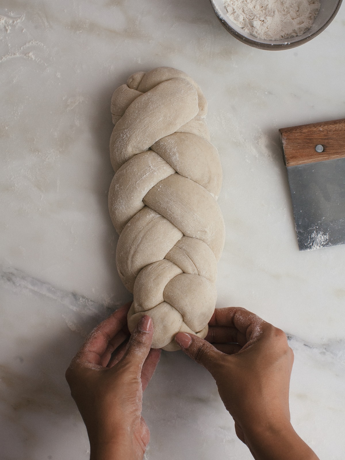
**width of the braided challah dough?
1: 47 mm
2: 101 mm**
2

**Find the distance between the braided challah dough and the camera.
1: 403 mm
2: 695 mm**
1

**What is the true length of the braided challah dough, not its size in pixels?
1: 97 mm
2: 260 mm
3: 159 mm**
2

